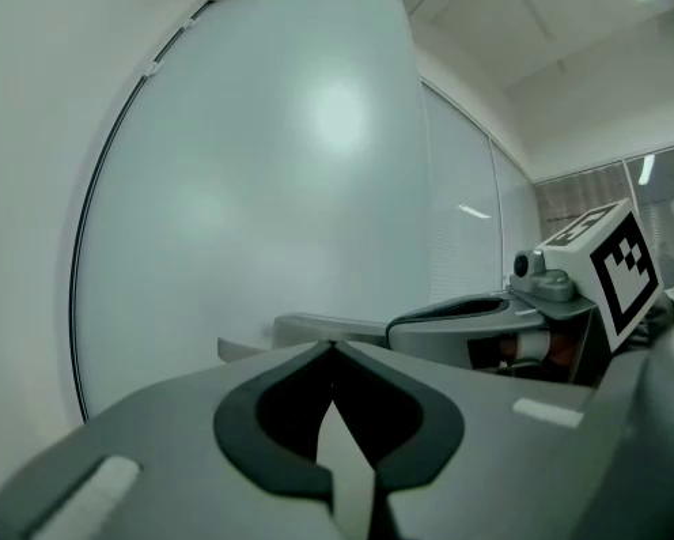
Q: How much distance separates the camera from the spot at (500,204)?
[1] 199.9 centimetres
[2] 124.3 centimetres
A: 2
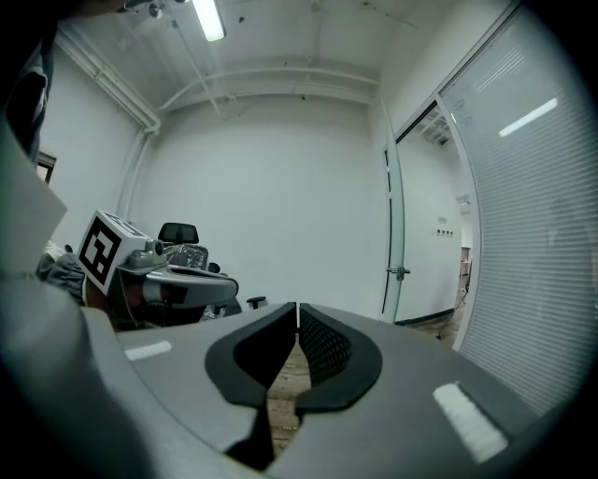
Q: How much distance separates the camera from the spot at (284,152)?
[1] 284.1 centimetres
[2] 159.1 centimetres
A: 2
